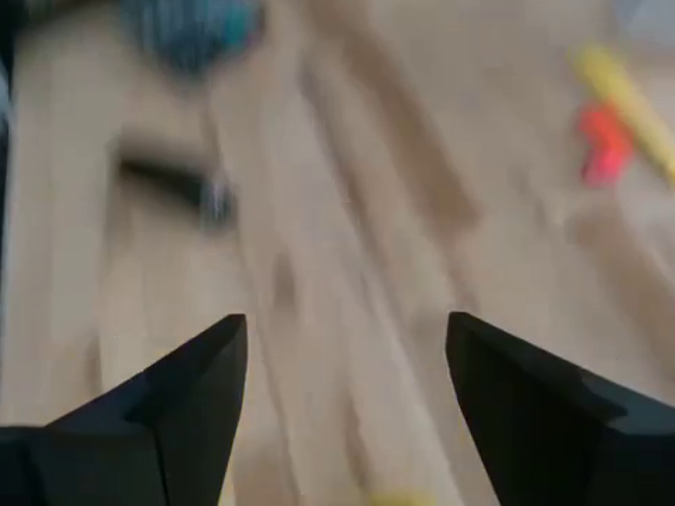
From this vantage point, how far off is the surface at (667,406)? Tell me briefly.
Answer: 65 millimeters from the camera.
What depth does the camera see the surface at (141,41) at? Tell me briefly.
Answer: Close to 488 millimeters.
Can you tell how far the surface at (283,55) is from the camera? Answer in a sentence.
Answer: It's 436 millimeters away.
What's the as-the-crow-flies distance from the surface at (283,55) to the surface at (667,406)? Tell me briefly.
Answer: Roughly 439 millimeters.
What is the range offset of the surface at (135,182) behind the surface at (155,325)? Answer in a sentence.
Answer: The surface at (135,182) sits 64 millimeters further back.
Work out how far the surface at (197,316) is from the camera's viewpoint. Tell me briefly.
Answer: Close to 333 millimeters.
Need depth of the surface at (120,169) from the camera. Tell me briefly.
Answer: Maybe 411 millimeters.
Can you measure the surface at (155,325) to the surface at (141,41)? Tell me briefly.
Answer: 336 millimeters
